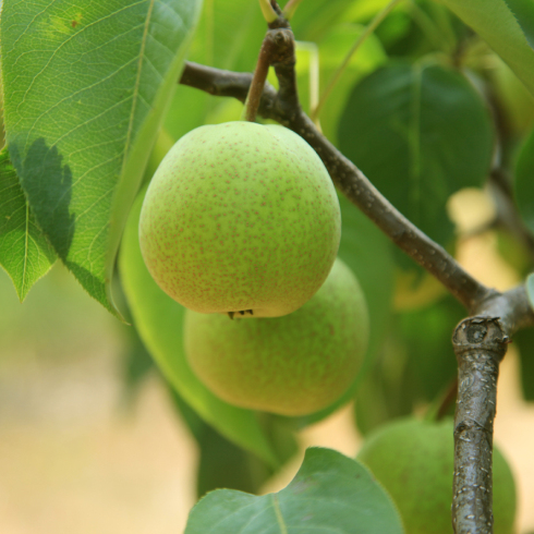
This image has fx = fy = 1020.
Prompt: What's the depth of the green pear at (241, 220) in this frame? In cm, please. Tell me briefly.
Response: Somewhere near 29.1 centimeters.

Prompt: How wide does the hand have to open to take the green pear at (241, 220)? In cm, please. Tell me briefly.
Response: Around 5.8 centimeters, I'd say.

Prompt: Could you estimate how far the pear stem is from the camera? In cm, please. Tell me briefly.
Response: 31.2 centimeters.

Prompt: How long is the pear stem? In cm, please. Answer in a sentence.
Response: It measures roughly 2.9 centimeters.

